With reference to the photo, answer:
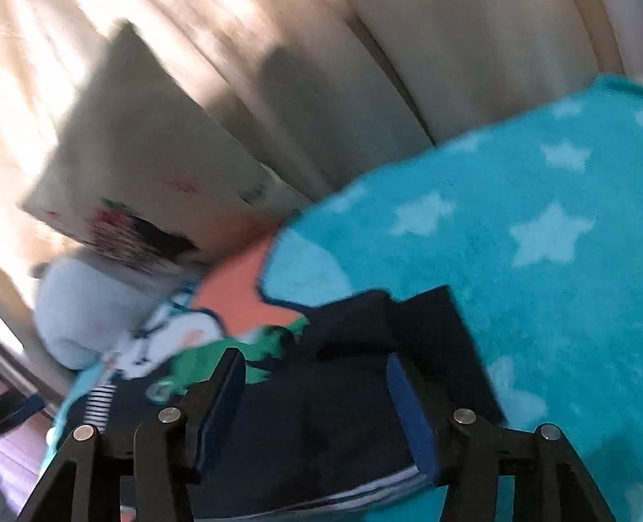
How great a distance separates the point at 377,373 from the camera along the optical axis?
0.141 meters

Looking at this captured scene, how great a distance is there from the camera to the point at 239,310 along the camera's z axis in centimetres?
30.0

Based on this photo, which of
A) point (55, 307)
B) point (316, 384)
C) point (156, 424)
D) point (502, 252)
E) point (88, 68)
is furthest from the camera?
point (55, 307)

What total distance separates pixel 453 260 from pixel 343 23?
0.271 meters

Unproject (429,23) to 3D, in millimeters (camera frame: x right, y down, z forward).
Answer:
(124, -270, 258)

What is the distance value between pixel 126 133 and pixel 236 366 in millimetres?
283

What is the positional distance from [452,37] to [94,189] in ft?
1.494

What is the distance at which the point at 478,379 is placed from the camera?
11.7 cm

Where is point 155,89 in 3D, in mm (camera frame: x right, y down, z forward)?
(-160, -169, 235)

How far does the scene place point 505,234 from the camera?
0.182 m

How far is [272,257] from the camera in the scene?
0.336 metres

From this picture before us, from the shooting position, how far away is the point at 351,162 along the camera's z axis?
370 millimetres

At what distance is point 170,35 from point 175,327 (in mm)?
362

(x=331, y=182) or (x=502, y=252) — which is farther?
(x=331, y=182)

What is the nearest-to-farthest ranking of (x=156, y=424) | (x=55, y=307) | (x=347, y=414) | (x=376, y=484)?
(x=156, y=424) → (x=376, y=484) → (x=347, y=414) → (x=55, y=307)

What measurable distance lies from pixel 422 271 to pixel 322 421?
0.122 meters

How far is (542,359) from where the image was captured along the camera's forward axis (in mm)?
112

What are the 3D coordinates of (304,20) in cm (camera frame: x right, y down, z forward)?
(-1.6, -26.0, 25.9)

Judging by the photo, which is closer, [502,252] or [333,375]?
[333,375]

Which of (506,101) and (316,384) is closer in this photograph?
(316,384)

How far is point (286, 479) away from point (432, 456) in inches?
3.41

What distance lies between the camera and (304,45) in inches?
11.05

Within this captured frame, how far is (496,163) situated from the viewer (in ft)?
0.798
